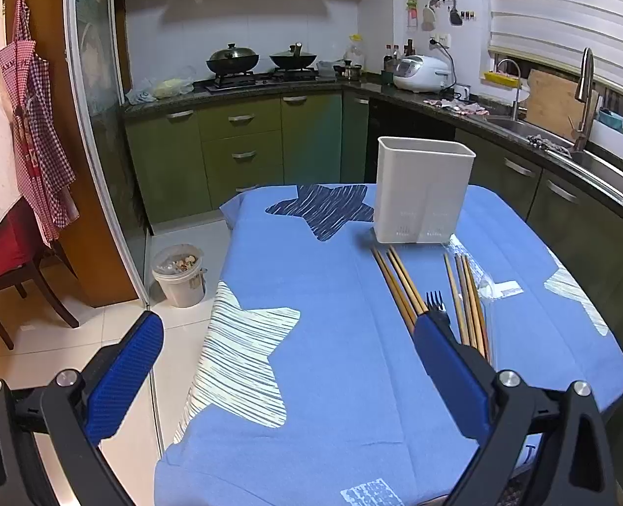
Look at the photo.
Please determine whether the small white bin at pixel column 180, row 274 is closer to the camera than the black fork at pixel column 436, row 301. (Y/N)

N

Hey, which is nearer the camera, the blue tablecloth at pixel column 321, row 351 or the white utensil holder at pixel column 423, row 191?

the blue tablecloth

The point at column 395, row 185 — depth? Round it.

approximately 16 inches

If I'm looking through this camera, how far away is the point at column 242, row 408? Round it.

approximately 10 inches

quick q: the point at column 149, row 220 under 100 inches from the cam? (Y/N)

Y

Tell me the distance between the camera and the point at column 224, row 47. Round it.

approximately 65 inches

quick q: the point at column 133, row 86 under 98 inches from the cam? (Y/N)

Y

